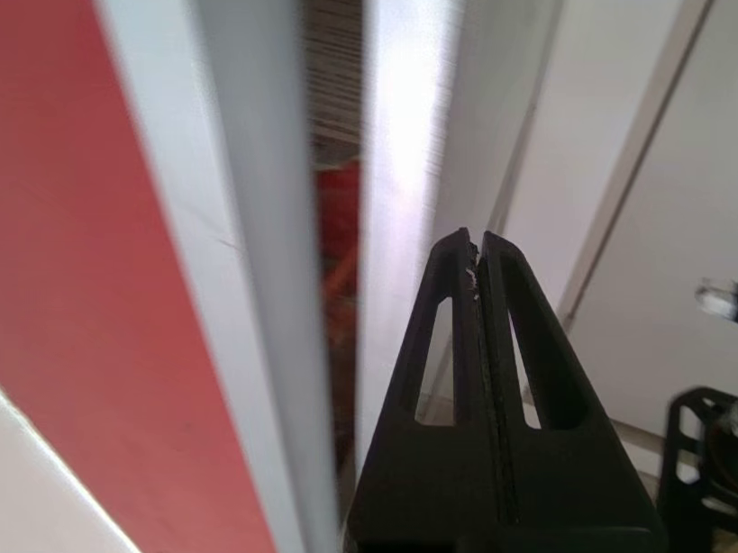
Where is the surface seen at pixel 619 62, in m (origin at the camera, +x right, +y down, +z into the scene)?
(0.339, -0.289, 0.761)

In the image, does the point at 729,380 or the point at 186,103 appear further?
the point at 729,380

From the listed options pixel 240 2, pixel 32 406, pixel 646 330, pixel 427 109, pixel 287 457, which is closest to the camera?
pixel 240 2

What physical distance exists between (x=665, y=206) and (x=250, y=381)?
0.88 m

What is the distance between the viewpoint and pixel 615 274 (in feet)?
3.40

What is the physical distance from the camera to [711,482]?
0.52m

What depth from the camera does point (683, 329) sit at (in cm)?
107.2

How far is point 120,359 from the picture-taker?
251mm

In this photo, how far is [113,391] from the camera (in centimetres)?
27.5

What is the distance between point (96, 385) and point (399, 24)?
21.6 centimetres

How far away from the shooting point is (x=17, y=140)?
0.590 ft

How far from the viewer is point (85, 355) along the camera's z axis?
261 mm

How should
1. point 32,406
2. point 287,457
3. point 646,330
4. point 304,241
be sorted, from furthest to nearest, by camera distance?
point 646,330 → point 32,406 → point 287,457 → point 304,241

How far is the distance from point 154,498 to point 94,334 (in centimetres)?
16.2

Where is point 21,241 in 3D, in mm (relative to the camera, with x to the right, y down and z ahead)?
(-121, -12, 217)

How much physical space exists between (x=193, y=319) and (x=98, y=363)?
0.267 ft

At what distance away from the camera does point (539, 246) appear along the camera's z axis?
40.88 inches

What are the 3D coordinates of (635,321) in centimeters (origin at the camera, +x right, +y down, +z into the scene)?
(52.2, 8.7, 110.1)

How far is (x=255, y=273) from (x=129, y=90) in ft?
0.20

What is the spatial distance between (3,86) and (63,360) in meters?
0.14

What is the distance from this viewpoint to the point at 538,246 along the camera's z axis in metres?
1.04

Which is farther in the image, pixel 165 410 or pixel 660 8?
pixel 660 8

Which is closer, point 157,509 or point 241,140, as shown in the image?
point 241,140
